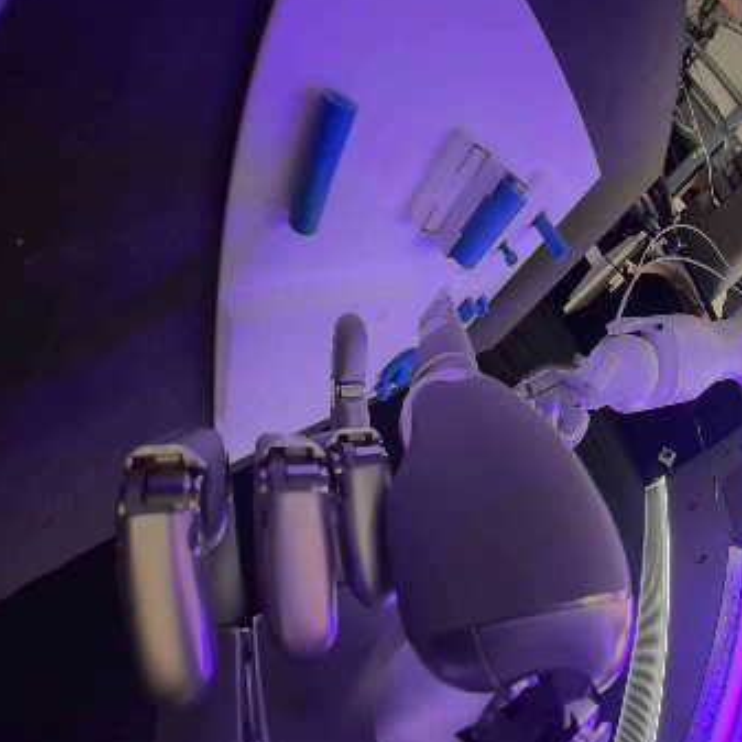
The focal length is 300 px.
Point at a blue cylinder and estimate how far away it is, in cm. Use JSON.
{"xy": [335, 113], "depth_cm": 8.2}
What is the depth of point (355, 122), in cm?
10.3
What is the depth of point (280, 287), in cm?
15.5
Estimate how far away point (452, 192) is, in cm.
15.8
